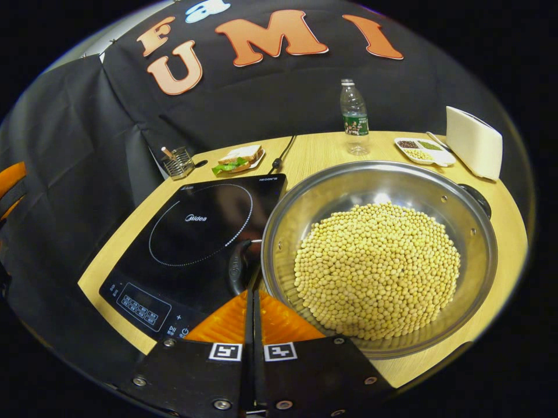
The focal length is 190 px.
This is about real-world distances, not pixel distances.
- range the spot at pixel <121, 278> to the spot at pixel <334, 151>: 57.7 centimetres
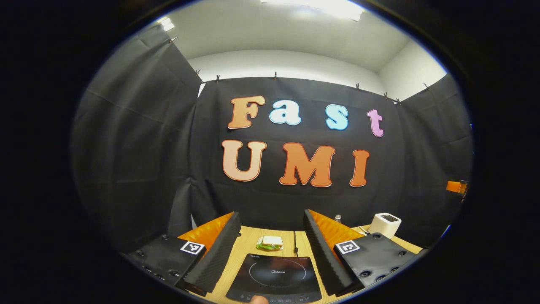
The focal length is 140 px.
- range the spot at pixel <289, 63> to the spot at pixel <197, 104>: 105.8 centimetres
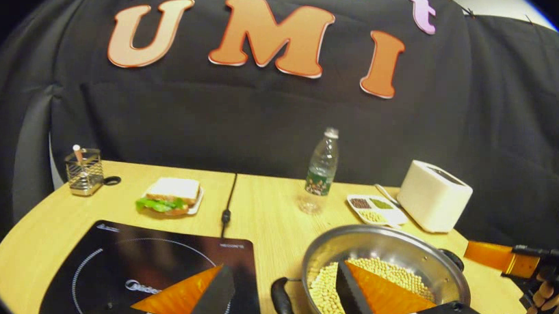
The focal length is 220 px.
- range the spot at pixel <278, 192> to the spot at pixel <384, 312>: 50.7 centimetres
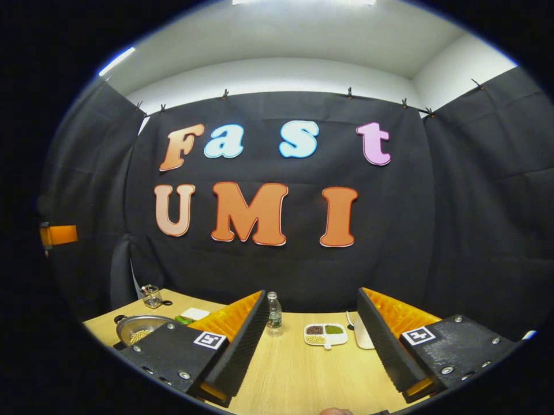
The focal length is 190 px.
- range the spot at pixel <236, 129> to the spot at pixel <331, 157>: 51.7 centimetres
